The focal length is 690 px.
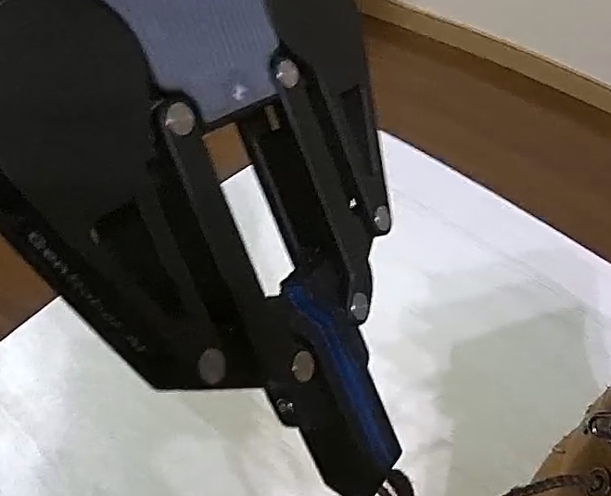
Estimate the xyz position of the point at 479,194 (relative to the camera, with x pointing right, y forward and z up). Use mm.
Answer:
(119, 467, 39)

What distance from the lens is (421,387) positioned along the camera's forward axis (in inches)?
14.52

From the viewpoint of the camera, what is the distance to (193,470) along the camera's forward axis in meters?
0.332

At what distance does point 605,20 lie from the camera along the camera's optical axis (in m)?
1.609

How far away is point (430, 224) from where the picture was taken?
17.69 inches

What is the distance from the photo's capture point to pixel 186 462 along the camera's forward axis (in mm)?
335

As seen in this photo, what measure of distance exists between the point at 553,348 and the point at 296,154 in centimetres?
28.3

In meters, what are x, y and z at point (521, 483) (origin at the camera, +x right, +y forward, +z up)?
(0.111, 0.328, -0.120)

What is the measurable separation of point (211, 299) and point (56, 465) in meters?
0.243

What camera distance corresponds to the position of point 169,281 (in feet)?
0.395

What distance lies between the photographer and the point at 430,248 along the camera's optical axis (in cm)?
43.7

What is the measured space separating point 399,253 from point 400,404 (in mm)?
109

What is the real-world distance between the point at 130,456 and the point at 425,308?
7.51 inches

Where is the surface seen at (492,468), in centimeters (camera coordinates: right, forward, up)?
(9.6, 33.3, -11.3)

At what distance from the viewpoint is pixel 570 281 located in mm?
414

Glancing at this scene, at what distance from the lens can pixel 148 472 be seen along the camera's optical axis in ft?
1.078
